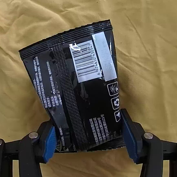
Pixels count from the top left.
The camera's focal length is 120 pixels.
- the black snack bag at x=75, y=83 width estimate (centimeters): 6.1
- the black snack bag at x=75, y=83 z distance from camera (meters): 0.088
